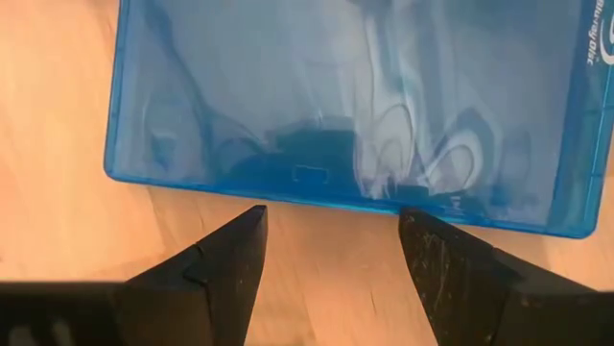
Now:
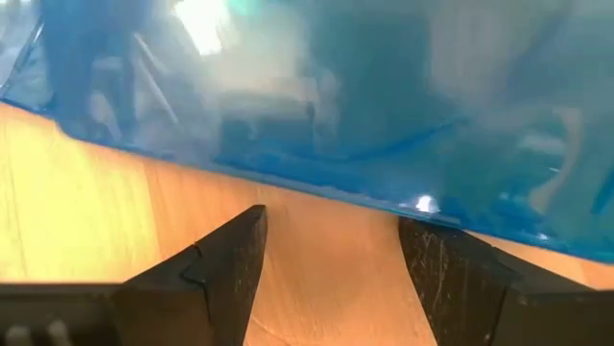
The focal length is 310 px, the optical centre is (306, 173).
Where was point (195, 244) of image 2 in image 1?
on the gripper
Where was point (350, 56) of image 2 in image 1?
out of view
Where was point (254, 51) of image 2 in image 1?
out of view
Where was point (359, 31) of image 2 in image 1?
out of view
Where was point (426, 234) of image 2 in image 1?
on the gripper
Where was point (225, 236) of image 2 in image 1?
on the gripper
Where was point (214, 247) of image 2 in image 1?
on the gripper
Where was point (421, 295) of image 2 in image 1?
on the gripper
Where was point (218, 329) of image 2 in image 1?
on the gripper
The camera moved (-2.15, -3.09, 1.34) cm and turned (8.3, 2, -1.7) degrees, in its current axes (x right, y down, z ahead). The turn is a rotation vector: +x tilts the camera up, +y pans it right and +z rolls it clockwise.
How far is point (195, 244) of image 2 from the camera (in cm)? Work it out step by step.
Same point in image 1: it moves with the camera, so can't triangulate
Depth ≈ 7.4 cm
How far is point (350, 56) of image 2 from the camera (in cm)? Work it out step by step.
Same point in image 1: out of view, so can't triangulate
Depth ≈ 11.0 cm
